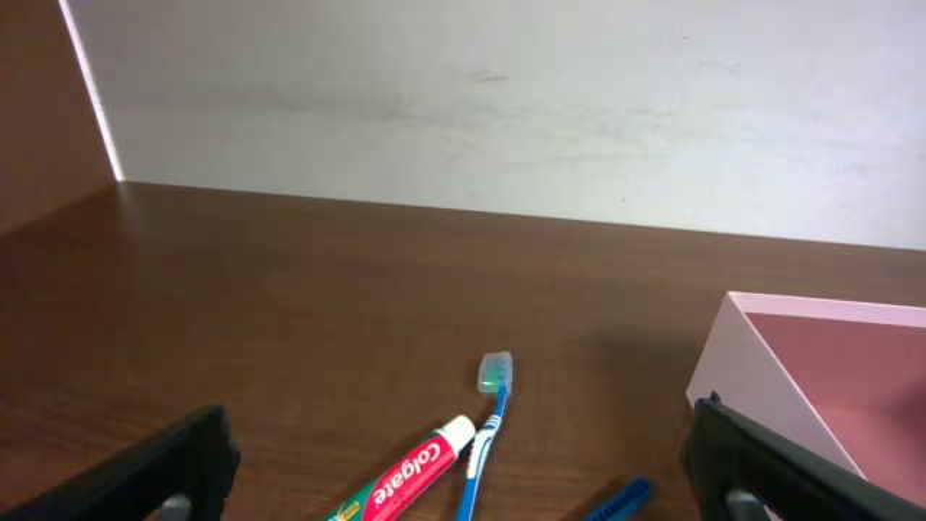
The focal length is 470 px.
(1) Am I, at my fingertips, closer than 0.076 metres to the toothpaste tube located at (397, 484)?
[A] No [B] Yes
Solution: A
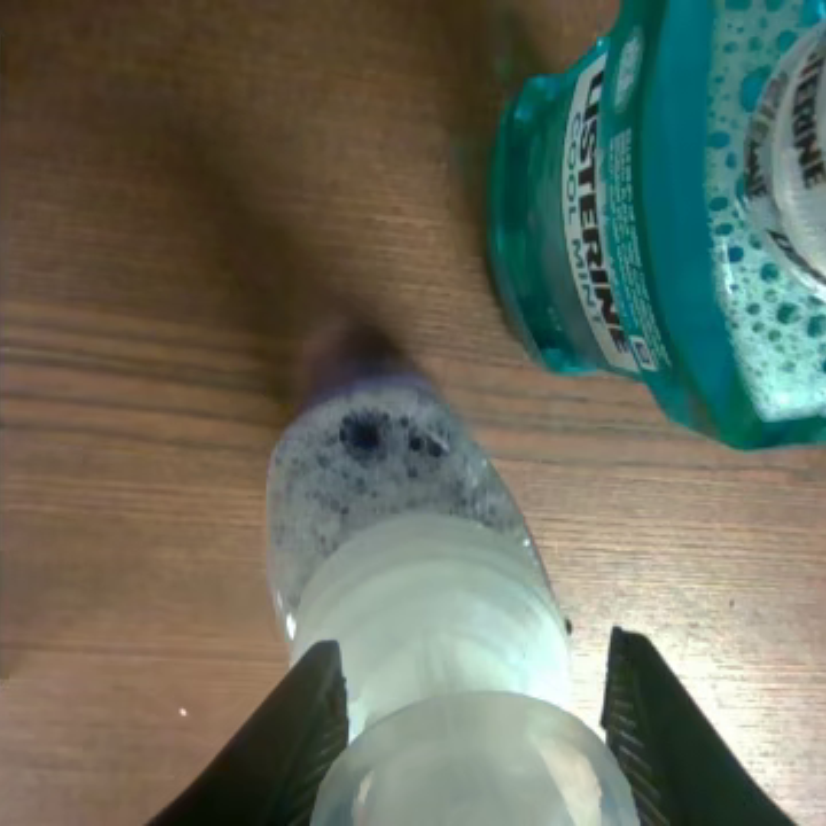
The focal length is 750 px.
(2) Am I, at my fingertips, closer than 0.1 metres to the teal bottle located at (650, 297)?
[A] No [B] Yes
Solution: B
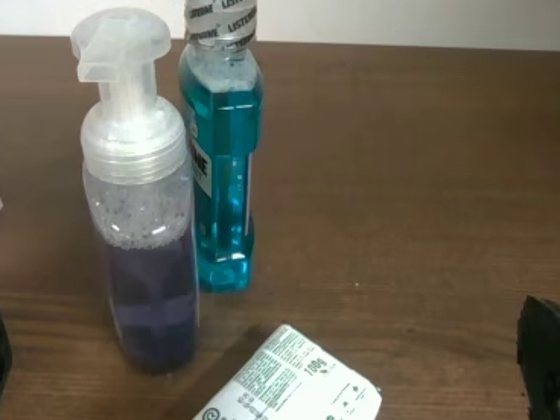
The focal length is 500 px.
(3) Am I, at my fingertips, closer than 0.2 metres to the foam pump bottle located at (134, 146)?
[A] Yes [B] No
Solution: A
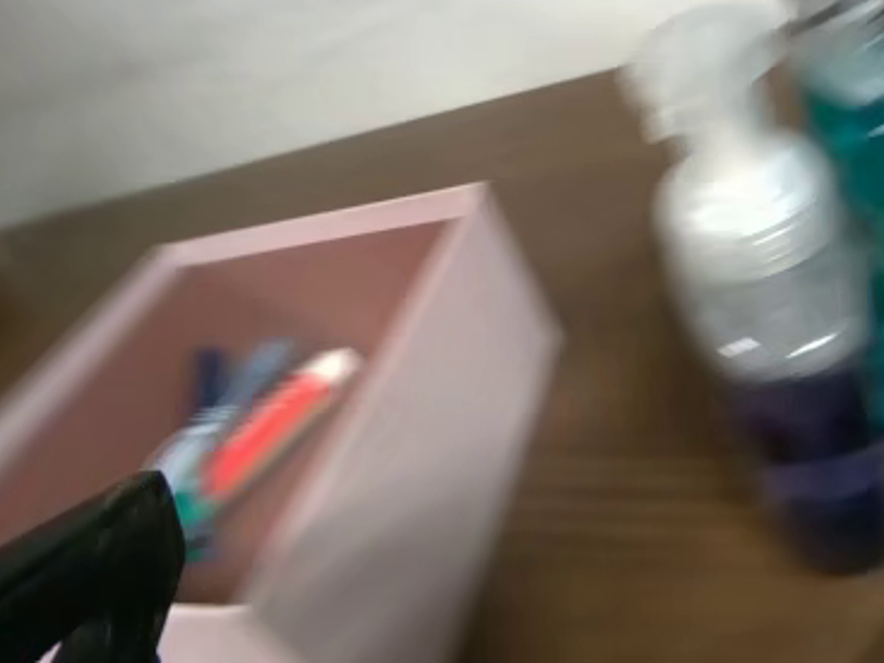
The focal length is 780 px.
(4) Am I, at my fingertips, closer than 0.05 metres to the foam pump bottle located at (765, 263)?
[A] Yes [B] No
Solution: B
